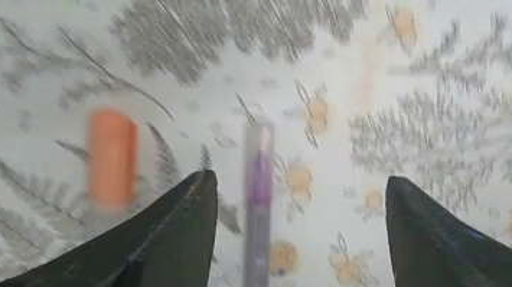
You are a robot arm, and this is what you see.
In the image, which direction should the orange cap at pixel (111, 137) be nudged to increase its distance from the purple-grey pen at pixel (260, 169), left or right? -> left
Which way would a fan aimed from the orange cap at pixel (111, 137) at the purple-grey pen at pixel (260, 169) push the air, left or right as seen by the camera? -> right
